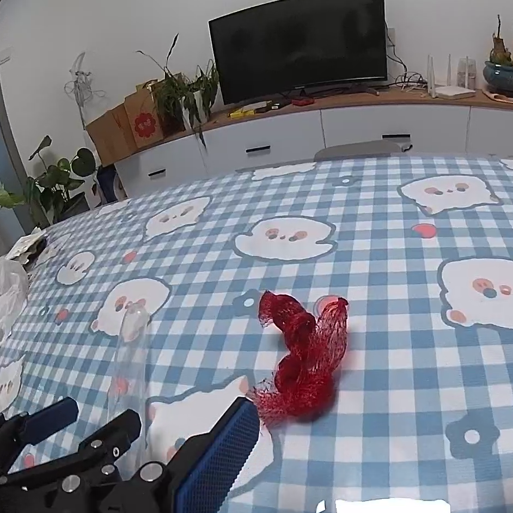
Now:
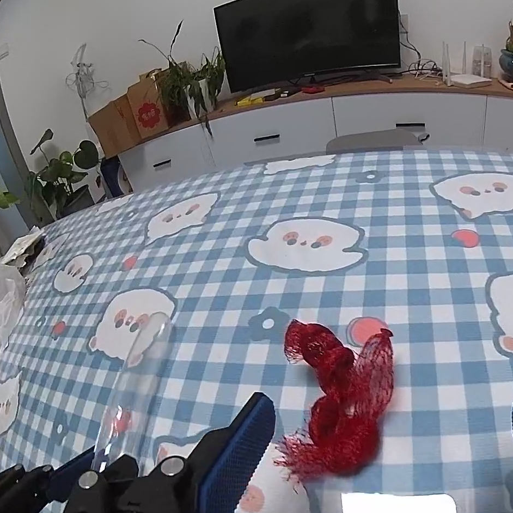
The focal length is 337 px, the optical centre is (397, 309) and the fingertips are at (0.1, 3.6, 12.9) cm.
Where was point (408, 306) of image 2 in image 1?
[368, 286]
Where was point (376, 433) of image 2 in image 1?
[331, 384]
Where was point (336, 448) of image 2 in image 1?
[295, 394]
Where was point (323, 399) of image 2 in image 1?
[288, 356]
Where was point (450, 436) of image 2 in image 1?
[397, 391]
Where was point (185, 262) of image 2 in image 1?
[180, 255]
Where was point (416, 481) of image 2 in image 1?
[366, 428]
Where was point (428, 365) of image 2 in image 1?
[381, 332]
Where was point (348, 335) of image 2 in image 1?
[315, 310]
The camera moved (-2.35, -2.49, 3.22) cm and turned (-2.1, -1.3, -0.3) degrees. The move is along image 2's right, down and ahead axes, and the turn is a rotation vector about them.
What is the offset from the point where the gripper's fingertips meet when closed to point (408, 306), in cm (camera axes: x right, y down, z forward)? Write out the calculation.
Match in image 1: (368, 286)
Lens distortion: small
With the camera's turn undone = (368, 286) rotated by (2.1, 1.3, 0.3) degrees = (376, 273)
Shift in y = 273 - 306 = -33 px
Pixels from centre = 273 - 309 = -36 px
Depth = (focal length * move down - pixels from centre * move ahead) / shift = (337 * (-2.49) - (-36) * 3.22) / (-33) = (-839.13 - (-115.92)) / (-33) = -723.21 / (-33) = 21.9 cm
Right of the camera = (x - centre x) * depth / focal length = (408 - 397) * 21.9 / 337 = 0.7 cm
Down from the camera = (y - centre y) * depth / focal length = (306 - 309) * 21.9 / 337 = -0.2 cm
From the fingertips = (right, down, depth) - fingertips = (0.7, -0.2, 21.9) - (0.1, 3.6, 12.9) = (0.6, -3.8, 9.0) cm
Would closing now pinch that exact spot? no
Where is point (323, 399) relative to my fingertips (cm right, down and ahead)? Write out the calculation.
Match in image 1: (288, 356)
Lens distortion: small
With the camera's turn undone = (288, 356) rotated by (2.1, 1.3, 0.3) degrees = (297, 343)
Shift in y = 343 - 399 = -56 px
Pixels from centre = 343 - 309 = 34 px
Depth = (focal length * move down - pixels from centre * move ahead) / shift = (337 * (-2.49) - 34 * 3.22) / (-56) = (-839.13 - 109.48) / (-56) = -948.61 / (-56) = 16.9 cm
Right of the camera ≈ -3.9 cm
Down from the camera ≈ 4.7 cm
From the fingertips = (right, down, depth) - fingertips = (-3.9, 4.7, 16.9) - (0.1, 3.6, 12.9) = (-4.0, 1.1, 4.0) cm
Would closing now pinch that exact spot? no
